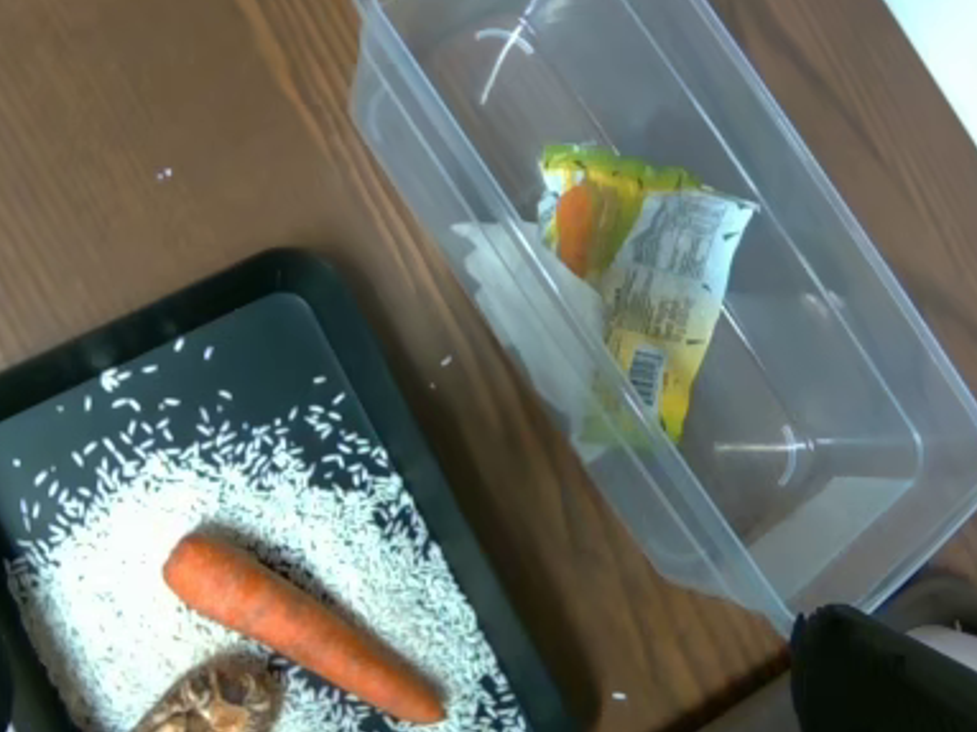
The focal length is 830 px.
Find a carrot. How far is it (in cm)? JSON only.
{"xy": [220, 577], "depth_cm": 33.2}
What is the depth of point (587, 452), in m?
0.40
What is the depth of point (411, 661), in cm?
36.9
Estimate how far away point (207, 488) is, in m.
0.36
